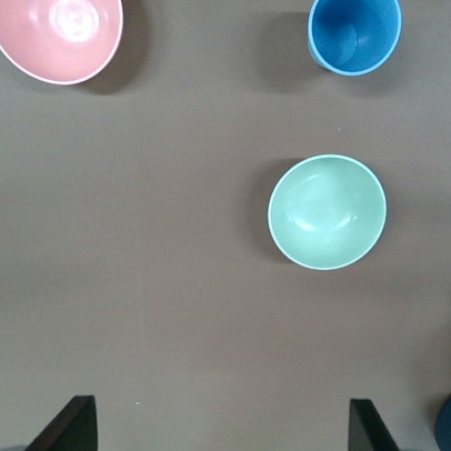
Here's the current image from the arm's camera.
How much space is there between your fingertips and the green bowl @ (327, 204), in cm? Estimated at 41 centimetres.
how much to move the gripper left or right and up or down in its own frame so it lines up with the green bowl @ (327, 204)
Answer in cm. It's 10 centimetres to the right and 7 centimetres up.
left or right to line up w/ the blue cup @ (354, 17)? Confirmed: right.
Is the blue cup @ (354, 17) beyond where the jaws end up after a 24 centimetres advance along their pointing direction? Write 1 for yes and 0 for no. 1
